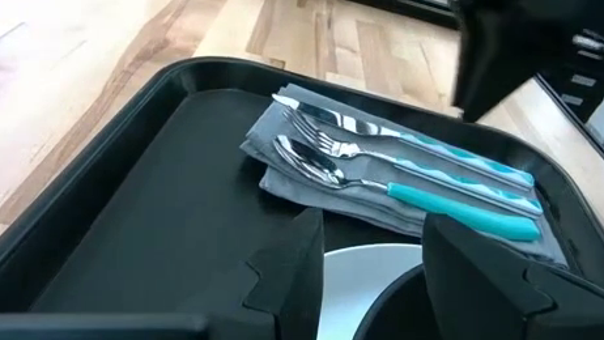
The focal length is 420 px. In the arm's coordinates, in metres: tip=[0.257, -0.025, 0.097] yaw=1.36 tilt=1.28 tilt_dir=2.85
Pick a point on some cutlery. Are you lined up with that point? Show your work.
Cutlery: at (437, 169)
Where the gripper would land if lowered vertically: below the picture
Error right in the picture ≈ 0.108 m
Error up in the picture ≈ 0.195 m
Picture right, in the arm's axes = (cos(yaw), sin(yaw)) = (cos(1.36), sin(1.36)) = (0.209, 0.978)
Picture up, in the arm's axes = (-sin(yaw), cos(yaw)) = (-0.978, 0.209)
Move = error right × picture right + error up × picture up = 0.108 × (0.209, 0.978) + 0.195 × (-0.978, 0.209) = (-0.168, 0.146) m
Goal = tip + move = (0.257, -0.025) + (-0.168, 0.146) = (0.089, 0.121) m
Length of the move = √((-0.168)² + 0.146²) = 0.223 m
Lined up (within 0.02 m)? 0.223 ≥ 0.02, so no
